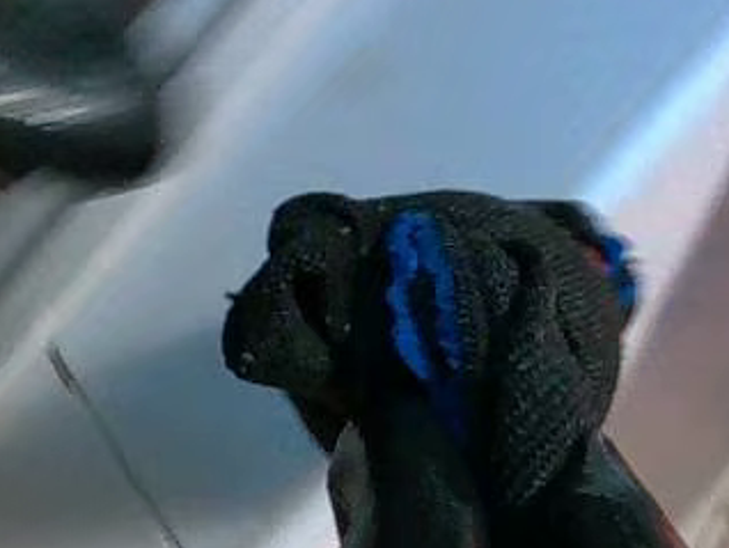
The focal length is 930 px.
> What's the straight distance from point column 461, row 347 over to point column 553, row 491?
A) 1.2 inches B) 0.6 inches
B
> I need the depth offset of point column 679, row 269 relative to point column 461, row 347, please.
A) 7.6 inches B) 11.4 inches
A
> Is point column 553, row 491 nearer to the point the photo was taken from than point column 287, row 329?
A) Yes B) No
A
